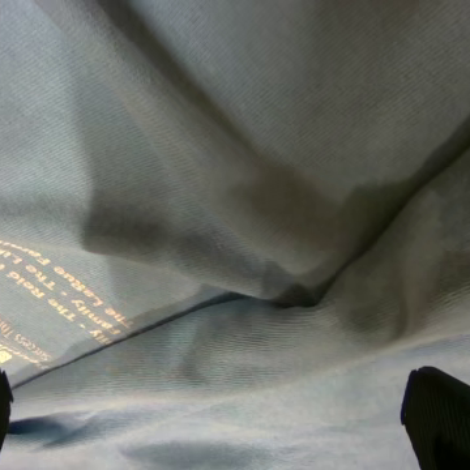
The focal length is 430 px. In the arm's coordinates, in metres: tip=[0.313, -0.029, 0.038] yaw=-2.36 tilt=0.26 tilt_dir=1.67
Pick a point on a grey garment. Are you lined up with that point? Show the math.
Grey garment: pixel (316, 176)
Where the gripper would land: (229, 269)
Gap right in the image ≈ 0.021 m
Gap up in the image ≈ 0.031 m
Image right, in the arm's axes = (cos(yaw), sin(yaw)) = (cos(-2.36), sin(-2.36)) = (-0.710, -0.704)
Image up, in the arm's axes = (-sin(yaw), cos(yaw)) = (0.704, -0.710)
Move = gap right · image right + gap up · image up = 0.021 · (-0.710, -0.704) + 0.031 · (0.704, -0.710) = (0.007, -0.037) m
Goal = tip + move = (0.313, -0.029) + (0.007, -0.037) = (0.320, -0.066) m
Distance to move = √(0.007² + (-0.037)²) = 0.038 m
Lined up (within 0.02 m)? 0.038 ≥ 0.02, so no
